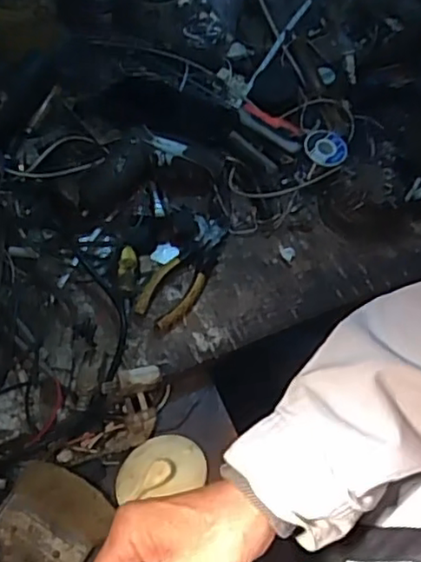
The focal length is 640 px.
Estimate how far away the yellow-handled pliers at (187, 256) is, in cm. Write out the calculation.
Opposite edges: (226, 227), (154, 326)
Physical span parallel to the image plane ~ 14.0 cm
Span in pixels = sqrt((226 - 154)**2 + (326 - 227)**2) = 122 px
Distance = focal length * physical span / span in pixels = 640 * 14.0 / 122 = 73.4 cm
